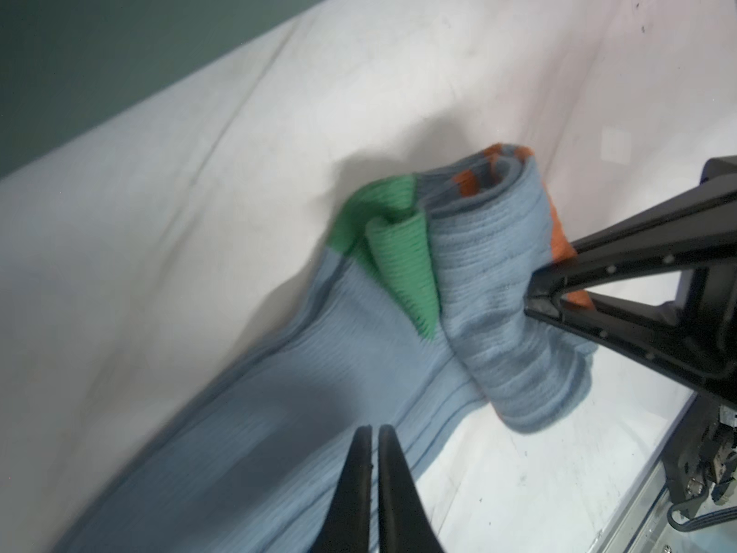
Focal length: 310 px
Give me the depth of the surface at (x=256, y=138). A rough figure will do.
10 centimeters or so.
Between the surface at (x=345, y=523) and the surface at (x=495, y=514), how far is it? A rough figure will do.
14 centimeters or so.
Find the distance between the surface at (x=465, y=33) and the surface at (x=149, y=161). A rough figure will do.
They're about 12 centimeters apart.
As seen in the photo, which lies farther from the camera: the surface at (x=598, y=499) or the surface at (x=345, y=523)?
The surface at (x=598, y=499) is deeper.
Please tell me the depth of the surface at (x=149, y=161) as seen from the camera. A rough figure will do.
Around 8 centimeters.
How far from the camera would you say the surface at (x=495, y=514) is? A rough figure will do.
About 16 centimeters.
Which is further into the scene, the surface at (x=465, y=33) or the surface at (x=283, y=126)?
The surface at (x=465, y=33) is further.
What's the distance between the surface at (x=598, y=499) and the surface at (x=256, y=138)? A rough figure will do.
approx 28 centimeters
